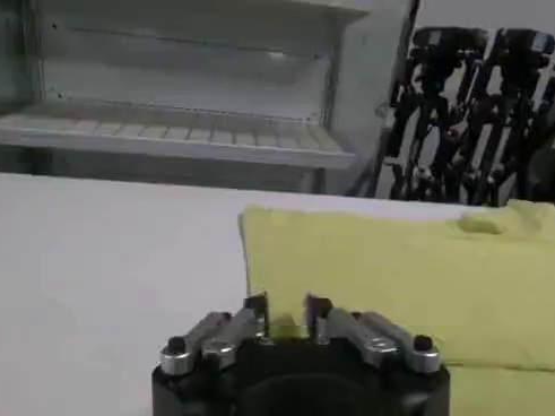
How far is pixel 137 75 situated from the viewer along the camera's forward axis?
1.158m

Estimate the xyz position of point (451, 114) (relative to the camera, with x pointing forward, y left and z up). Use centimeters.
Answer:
(98.8, -45.4, 24.3)

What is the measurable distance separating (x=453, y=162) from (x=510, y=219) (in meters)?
0.737

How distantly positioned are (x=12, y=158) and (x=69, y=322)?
105.6 cm

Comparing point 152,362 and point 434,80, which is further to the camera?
point 434,80

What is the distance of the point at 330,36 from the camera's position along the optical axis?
1196 millimetres

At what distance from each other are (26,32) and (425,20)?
1329mm

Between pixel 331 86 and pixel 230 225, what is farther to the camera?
pixel 331 86

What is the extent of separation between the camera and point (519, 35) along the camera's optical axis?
3.423ft

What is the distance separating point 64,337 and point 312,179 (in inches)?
42.50

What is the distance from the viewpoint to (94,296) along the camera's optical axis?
25.5cm

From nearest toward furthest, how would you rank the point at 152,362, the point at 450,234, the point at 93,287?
1. the point at 152,362
2. the point at 93,287
3. the point at 450,234

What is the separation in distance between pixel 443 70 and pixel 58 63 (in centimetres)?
112.3

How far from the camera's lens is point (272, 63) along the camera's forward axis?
47.35 inches

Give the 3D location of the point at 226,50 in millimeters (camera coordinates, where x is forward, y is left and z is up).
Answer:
(1168, 160, 494)

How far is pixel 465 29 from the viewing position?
0.933 m

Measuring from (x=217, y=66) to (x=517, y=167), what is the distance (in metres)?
1.061

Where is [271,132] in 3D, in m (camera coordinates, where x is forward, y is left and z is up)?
(1.084, 0.017, 0.217)

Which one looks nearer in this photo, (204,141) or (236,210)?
(236,210)

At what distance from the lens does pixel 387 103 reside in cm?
81.6

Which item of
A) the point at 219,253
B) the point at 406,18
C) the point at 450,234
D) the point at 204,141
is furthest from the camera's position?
the point at 204,141

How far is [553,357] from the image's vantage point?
0.840ft

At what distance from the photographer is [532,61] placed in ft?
3.569
